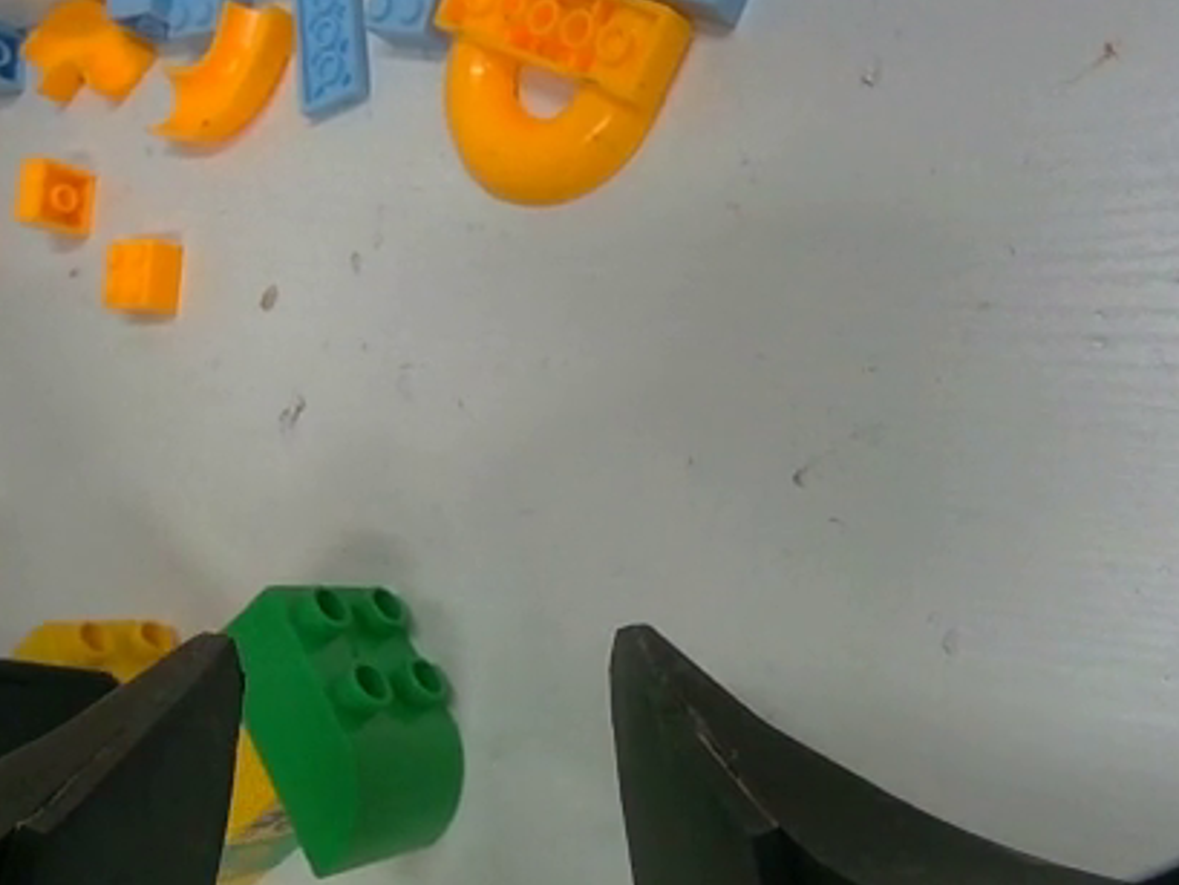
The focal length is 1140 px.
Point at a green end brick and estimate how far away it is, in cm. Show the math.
Position in the image: (353, 725)
Edges: (306, 585), (395, 853)
Size in pixels = √((395 − 306)² + (853 − 585)²) = 282 px
Actual size ≈ 5.0 cm
Distance = focal length × actual size ÷ size in pixels = 1140 × 5.0 ÷ 282 = 20.2 cm
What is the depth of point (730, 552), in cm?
18.6
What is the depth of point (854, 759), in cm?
17.2
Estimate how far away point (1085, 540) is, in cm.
15.7
